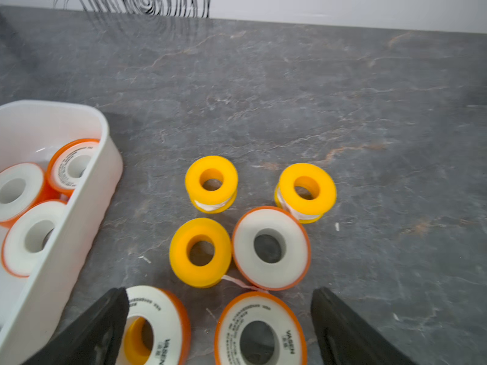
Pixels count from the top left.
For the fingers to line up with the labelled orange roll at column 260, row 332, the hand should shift 1.4 inches to the right.
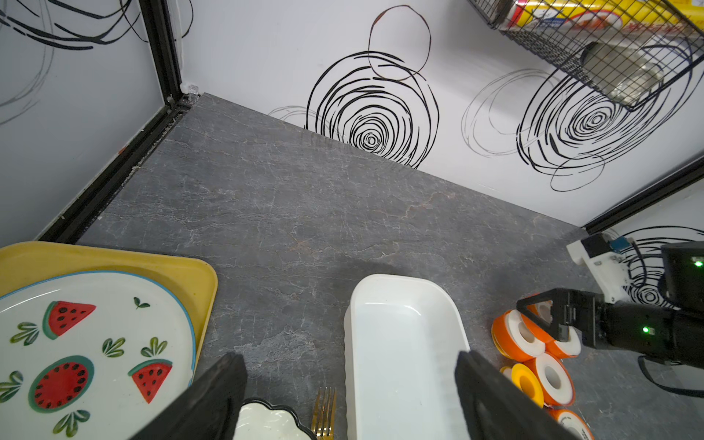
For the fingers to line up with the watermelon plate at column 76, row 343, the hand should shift 10.6 inches to the left.
